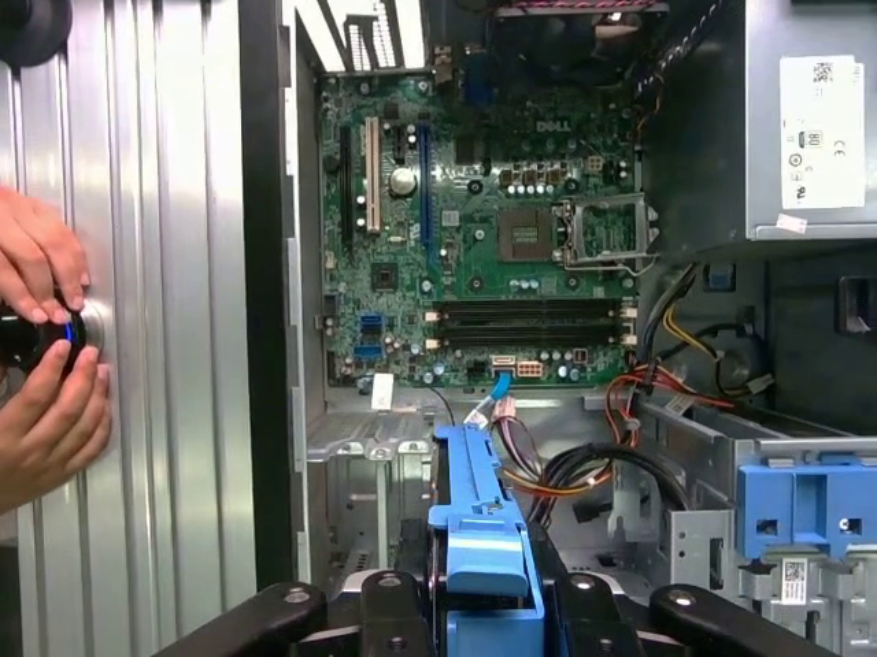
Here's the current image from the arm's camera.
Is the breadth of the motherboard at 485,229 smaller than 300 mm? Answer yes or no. Yes
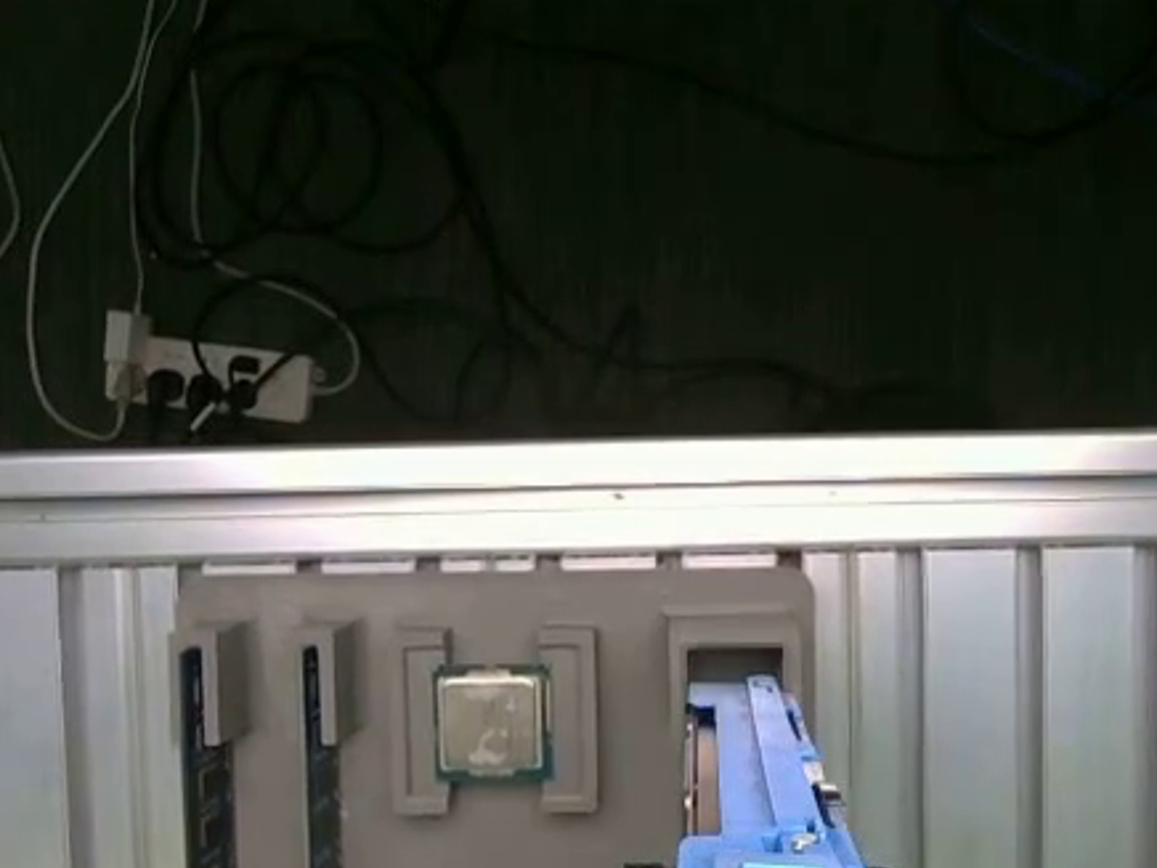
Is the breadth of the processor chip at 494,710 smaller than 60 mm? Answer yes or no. Yes
